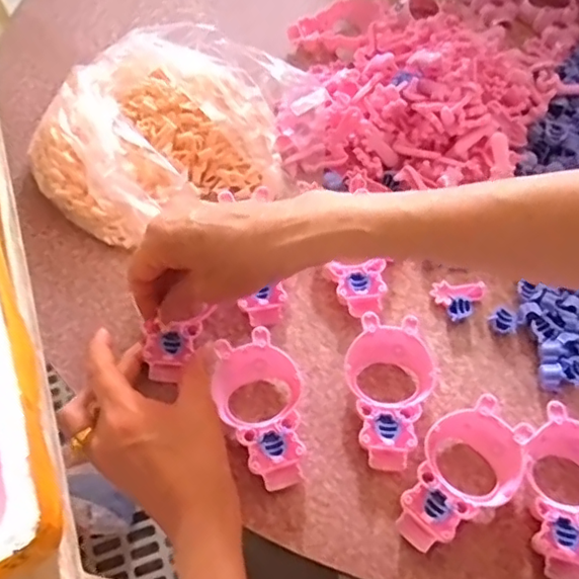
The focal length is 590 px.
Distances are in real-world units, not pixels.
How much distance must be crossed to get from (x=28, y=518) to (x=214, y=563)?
0.113 m

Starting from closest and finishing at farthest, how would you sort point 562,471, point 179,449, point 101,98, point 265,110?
1. point 179,449
2. point 562,471
3. point 101,98
4. point 265,110

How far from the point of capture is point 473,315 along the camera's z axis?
1.474 ft

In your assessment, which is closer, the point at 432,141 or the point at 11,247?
the point at 11,247

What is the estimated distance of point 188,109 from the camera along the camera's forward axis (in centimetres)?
50.2

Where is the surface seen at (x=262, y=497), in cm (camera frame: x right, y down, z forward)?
(-1.7, 13.5, 38.3)

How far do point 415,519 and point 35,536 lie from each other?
217 mm

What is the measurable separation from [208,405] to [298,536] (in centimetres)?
10.0

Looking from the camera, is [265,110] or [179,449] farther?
[265,110]

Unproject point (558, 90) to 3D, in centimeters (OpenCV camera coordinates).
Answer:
(23.3, -17.3, 51.2)

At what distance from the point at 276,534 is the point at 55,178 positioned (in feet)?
1.055

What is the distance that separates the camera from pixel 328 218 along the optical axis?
32.5cm

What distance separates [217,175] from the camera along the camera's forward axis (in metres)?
0.507

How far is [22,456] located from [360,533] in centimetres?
21.2

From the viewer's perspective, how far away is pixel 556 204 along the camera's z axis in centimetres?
29.9

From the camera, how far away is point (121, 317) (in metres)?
0.444

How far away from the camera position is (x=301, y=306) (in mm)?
451

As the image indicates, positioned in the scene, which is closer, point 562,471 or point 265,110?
point 562,471

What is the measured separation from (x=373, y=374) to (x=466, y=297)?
0.097 m

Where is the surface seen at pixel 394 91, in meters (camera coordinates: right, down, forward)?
(0.088, -0.166, 0.495)

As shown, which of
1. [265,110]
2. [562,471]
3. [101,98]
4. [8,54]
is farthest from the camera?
[8,54]

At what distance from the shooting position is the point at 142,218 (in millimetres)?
461

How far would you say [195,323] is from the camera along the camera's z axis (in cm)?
42.9
